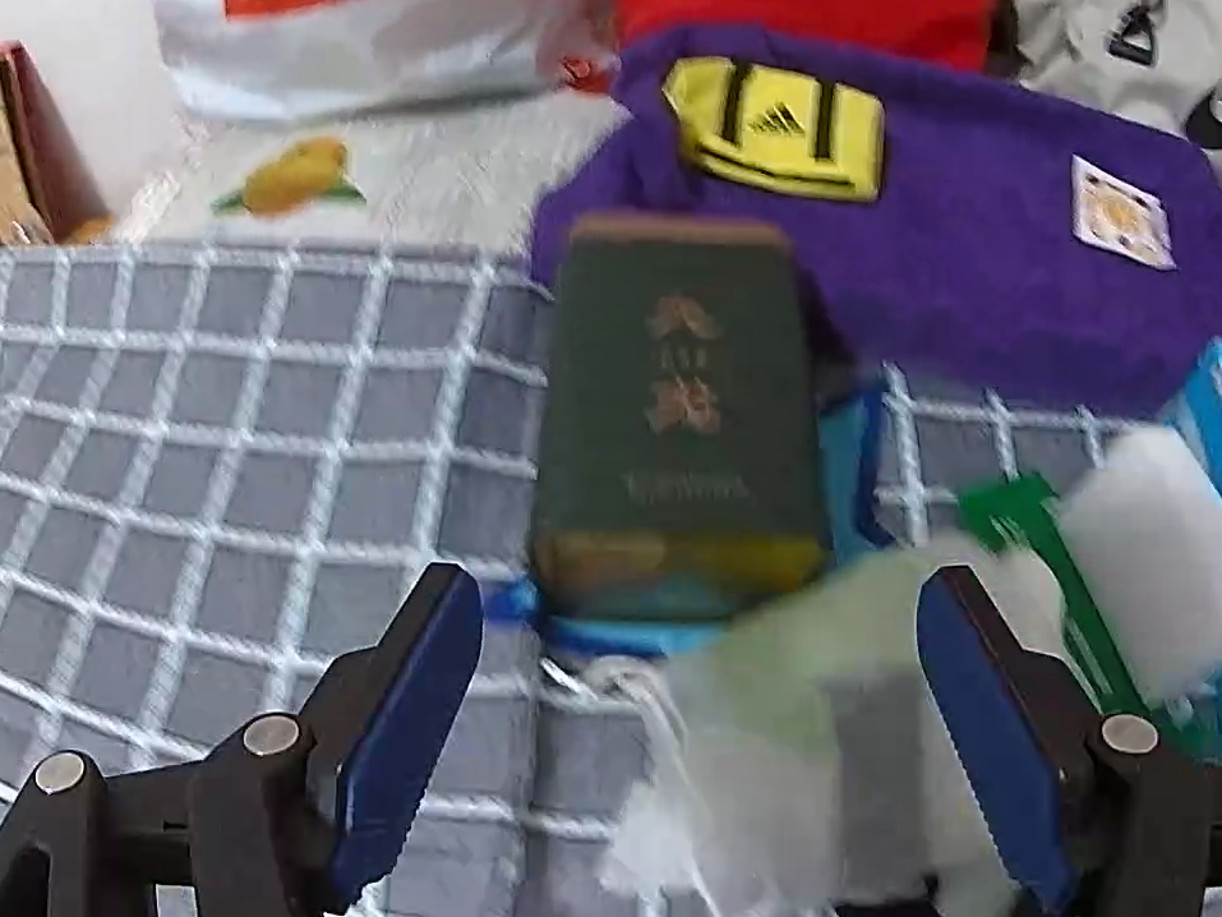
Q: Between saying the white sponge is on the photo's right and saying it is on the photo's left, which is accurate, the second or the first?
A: The first.
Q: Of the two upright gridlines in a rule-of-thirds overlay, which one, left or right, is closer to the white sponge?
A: Right.
